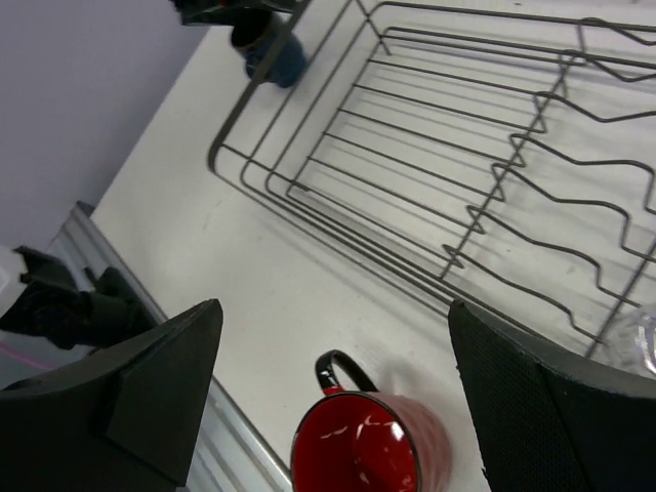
Prompt: A crop window starts centred on the image; to move it farther from the rack at (465, 156), should it slide right or left?
Response: left

Prompt: If the dark blue cup were perfectly sharp in this shot, would any blur on the red handled mug come from it being in front of the focus or behind the focus?
Response: in front of the focus

Prompt: Is the x-value of the red handled mug larger than that of the dark blue cup in the image?
Response: yes

Prompt: From the camera's point of view, which way should the gripper move to reach the dark blue cup, left or right?
Response: left

Prompt: When rendering a z-buffer whose values increase with distance from the camera, which has the smaller value, the dark blue cup or the red handled mug?
Response: the red handled mug

